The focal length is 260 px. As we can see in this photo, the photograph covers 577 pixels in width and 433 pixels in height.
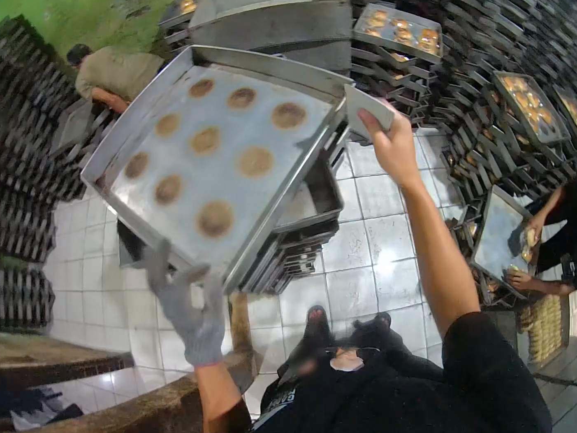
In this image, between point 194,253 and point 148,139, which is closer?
point 194,253

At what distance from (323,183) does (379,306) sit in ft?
4.012

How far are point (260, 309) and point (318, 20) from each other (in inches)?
60.61

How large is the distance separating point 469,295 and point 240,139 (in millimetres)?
491

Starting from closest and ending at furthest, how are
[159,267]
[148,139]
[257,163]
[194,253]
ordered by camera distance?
[159,267] → [194,253] → [257,163] → [148,139]

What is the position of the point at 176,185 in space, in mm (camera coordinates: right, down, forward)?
(-215, -61, 458)

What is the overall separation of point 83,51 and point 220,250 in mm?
1820

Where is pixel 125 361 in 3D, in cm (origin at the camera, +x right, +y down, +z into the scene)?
(-117.0, 103.2, 134.4)

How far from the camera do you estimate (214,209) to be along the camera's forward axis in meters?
0.428

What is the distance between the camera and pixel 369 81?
4.068ft

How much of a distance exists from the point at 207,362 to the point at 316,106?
49.6 cm

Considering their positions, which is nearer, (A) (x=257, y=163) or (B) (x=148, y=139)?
(A) (x=257, y=163)

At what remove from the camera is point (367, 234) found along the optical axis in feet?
5.071

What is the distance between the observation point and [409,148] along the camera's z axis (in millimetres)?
350

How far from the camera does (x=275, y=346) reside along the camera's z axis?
144.9cm

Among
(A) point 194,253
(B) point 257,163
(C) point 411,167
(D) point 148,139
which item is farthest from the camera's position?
(D) point 148,139

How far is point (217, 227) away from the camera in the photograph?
0.416 meters

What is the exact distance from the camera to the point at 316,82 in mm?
495

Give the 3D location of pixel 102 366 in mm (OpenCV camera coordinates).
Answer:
(-1220, 970, 1128)

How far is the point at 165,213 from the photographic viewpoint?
440 millimetres

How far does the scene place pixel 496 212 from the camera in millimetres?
970

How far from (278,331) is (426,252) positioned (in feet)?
4.293
